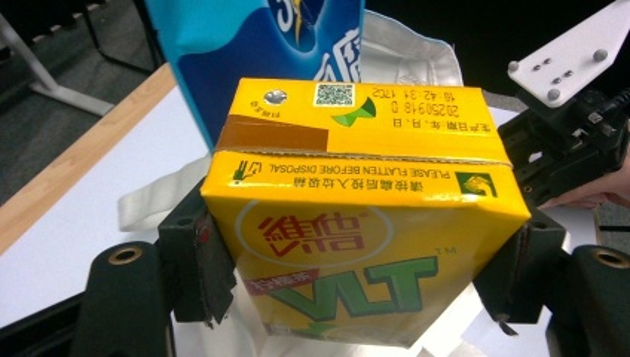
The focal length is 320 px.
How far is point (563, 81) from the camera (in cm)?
20.2
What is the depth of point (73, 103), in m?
1.378
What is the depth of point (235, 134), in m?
0.079
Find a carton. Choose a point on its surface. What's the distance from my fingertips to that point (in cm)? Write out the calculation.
Where the fingertips would meet: pixel (342, 200), depth ≈ 11.4 cm
Carton: pixel (364, 223), depth ≈ 7.2 cm
Forward = object depth - fingertip depth = 7.2 - 11.4 = -4.2 cm
Right of the fingertips ≈ 0.1 cm
Down from the fingertips ≈ 0.2 cm
Straight-line distance = √(forward² + right² + down²) = √((-4.2)² + 0.1² + 0.2²) = 4.2 cm
